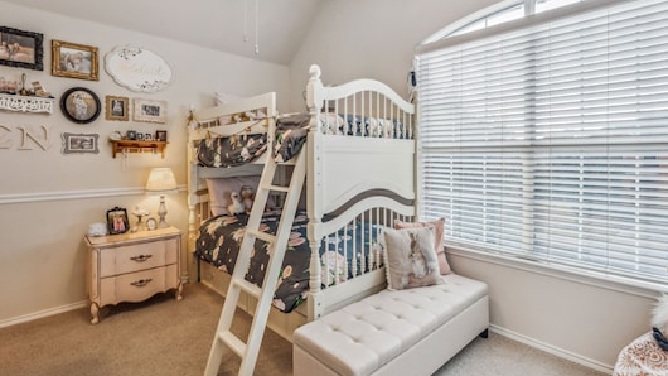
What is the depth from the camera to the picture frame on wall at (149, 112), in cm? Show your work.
Opposite edges: (132, 109), (166, 112)
True size across the line of sight ≈ 33.9 cm
Size in the image = sqrt((166 - 132)^2 + (112 - 109)^2) = 34 px
Focal length ≈ 340 px
Depth = focal length * true size / size in the image = 340 * 33.9 / 34 = 339.0 cm
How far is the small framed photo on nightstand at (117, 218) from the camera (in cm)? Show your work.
Opposite edges: (117, 206), (117, 234)
True size across the line of sight ≈ 24.8 cm
Size in the image = 234 - 206 = 28 px
Depth = focal length * true size / size in the image = 340 * 24.8 / 28 = 301.1 cm
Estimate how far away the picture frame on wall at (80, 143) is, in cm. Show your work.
Opposite edges: (62, 143), (98, 143)
True size across the line of sight ≈ 31.8 cm
Size in the image = 98 - 62 = 36 px
Depth = focal length * true size / size in the image = 340 * 31.8 / 36 = 300.3 cm
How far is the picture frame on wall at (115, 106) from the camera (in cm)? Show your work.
Opposite edges: (117, 96), (117, 120)
True size across the line of sight ≈ 22.8 cm
Size in the image = 120 - 96 = 24 px
Depth = focal length * true size / size in the image = 340 * 22.8 / 24 = 323.0 cm
